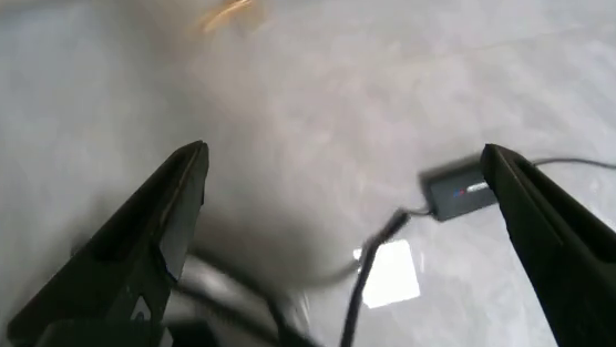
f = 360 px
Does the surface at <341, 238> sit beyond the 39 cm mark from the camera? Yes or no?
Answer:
yes
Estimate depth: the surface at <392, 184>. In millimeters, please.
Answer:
851 mm
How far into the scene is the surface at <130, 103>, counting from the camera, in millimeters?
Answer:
860 mm
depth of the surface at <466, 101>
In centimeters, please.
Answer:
85.7 cm
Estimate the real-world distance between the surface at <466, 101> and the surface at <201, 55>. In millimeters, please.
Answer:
650 mm
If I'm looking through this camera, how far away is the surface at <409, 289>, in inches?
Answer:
33.9 in
